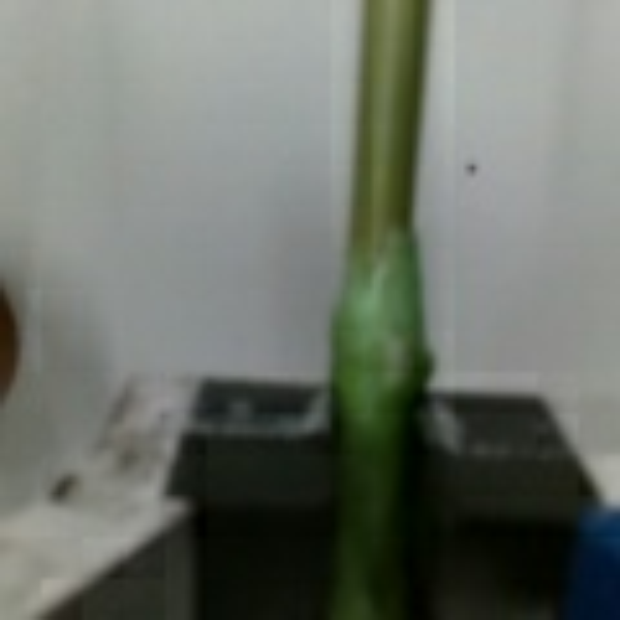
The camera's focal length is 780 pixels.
Measured from the camera, the spot at pixel (x=173, y=250) is 10.8 in away.
Measured from the camera, the spot at pixel (x=23, y=421) is 11.7 in away.
Measured from the camera, the spot at pixel (x=493, y=209) is 10.5 in away.
